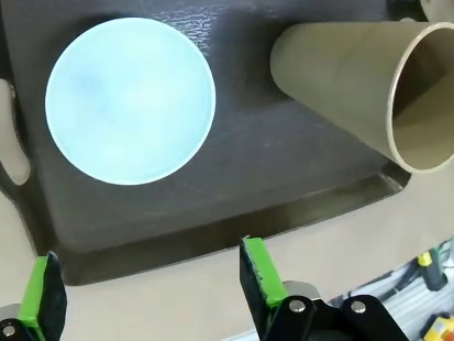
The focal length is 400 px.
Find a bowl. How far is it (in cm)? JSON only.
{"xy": [131, 99], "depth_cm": 26.9}
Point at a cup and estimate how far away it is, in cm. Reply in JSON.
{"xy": [381, 96], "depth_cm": 18.4}
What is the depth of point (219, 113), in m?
0.34
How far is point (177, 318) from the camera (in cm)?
39.7
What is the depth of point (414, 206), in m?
0.45
